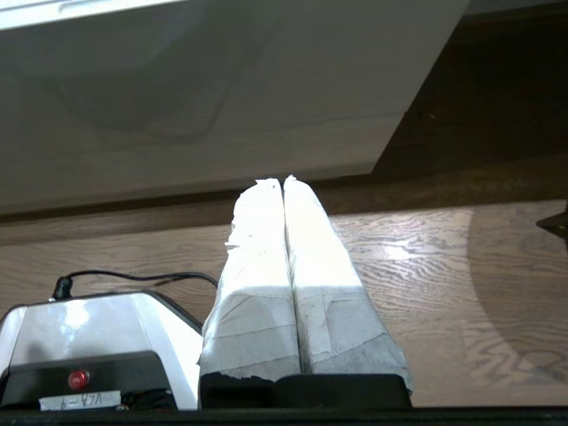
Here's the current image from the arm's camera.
In three-dimensional space, how far apart are point (65, 192) and point (50, 339)?
[1] 44 centimeters
[2] 12 centimeters
[3] 29 centimeters
[4] 19 centimeters
3
Not the pixel distance, the real one: how far is point (441, 390) from point (16, 296)?
[1] 95 centimeters
[2] 47 centimeters
1
What is the distance between the camera and point (147, 60)?
[1] 52 centimeters
[2] 36 centimeters
[3] 76 centimeters
2
If I'm looking through this camera, how far away is point (238, 184)?
[1] 78 centimeters
[2] 118 centimeters
[3] 177 centimeters
1
What's the range from the camera to point (441, 390)?
[1] 77 centimeters
[2] 21 centimeters
[3] 148 centimeters
[4] 40 centimeters
1
From where the camera is, is point (65, 192) the more distant one compared to point (50, 339)?
[1] Yes
[2] No
1
Estimate the distance from the camera to point (16, 296).
[1] 83 centimeters
[2] 145 centimeters
1
Distance of point (451, 188) from the lens?
[1] 681 centimeters
[2] 342 centimeters
[3] 86 centimeters
[4] 172 centimeters
3
